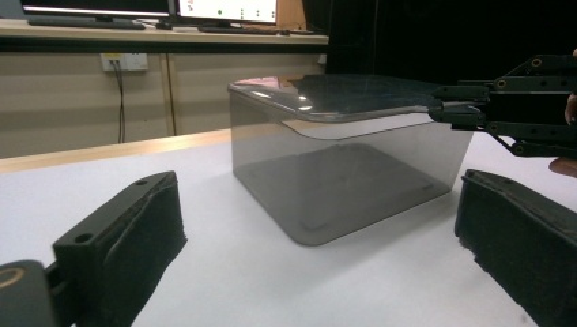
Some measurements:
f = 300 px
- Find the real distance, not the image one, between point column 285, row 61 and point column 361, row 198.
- 155 cm
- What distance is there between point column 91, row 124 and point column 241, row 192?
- 126 cm
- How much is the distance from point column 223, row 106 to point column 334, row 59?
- 63 cm
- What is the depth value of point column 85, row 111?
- 123 cm
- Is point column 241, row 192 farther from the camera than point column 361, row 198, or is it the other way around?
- point column 241, row 192
